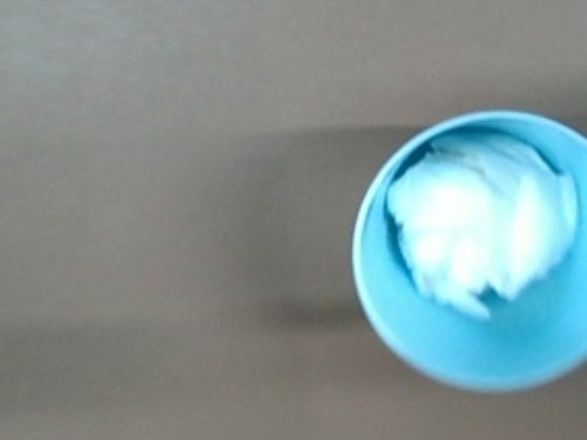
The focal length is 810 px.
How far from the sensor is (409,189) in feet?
0.86

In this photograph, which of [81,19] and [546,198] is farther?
[81,19]

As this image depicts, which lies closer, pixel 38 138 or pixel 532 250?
pixel 532 250

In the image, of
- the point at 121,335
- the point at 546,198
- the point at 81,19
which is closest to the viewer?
the point at 546,198

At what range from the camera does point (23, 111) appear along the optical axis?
30.1cm

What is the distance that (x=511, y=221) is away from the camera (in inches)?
9.90

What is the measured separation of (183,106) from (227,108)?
1.6 centimetres

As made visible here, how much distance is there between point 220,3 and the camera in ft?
0.94

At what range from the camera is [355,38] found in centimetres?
28.7

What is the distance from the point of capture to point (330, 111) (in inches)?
11.52

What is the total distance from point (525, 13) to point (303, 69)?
8.2 centimetres

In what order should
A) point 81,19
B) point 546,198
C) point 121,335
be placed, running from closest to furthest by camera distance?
1. point 546,198
2. point 81,19
3. point 121,335

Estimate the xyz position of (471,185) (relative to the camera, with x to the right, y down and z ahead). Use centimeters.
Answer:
(5.7, -1.1, 25.3)

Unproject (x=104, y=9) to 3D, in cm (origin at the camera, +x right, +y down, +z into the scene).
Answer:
(-6.7, -7.6, 29.2)

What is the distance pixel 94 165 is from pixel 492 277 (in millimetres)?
151

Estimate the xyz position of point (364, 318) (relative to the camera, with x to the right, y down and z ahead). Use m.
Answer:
(0.027, 0.038, 0.306)

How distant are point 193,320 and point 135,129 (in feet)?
0.25

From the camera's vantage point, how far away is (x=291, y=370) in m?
0.31

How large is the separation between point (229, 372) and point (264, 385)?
0.01m

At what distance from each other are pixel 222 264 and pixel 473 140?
0.11 metres

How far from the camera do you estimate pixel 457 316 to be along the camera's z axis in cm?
26.3

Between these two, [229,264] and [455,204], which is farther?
[229,264]

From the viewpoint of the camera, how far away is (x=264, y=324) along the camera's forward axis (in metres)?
0.31
